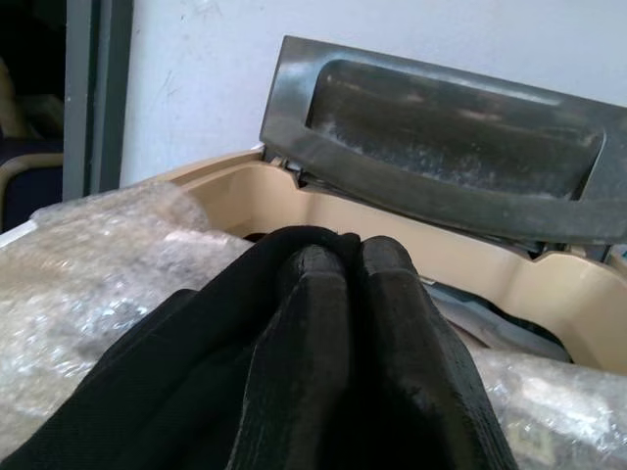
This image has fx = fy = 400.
Query: I'd like to know the distance between the grey lid at (441, 137) and the point at (360, 15).
Result: 22.5 centimetres.
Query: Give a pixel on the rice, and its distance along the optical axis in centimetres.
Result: The camera can't see the rice from here.
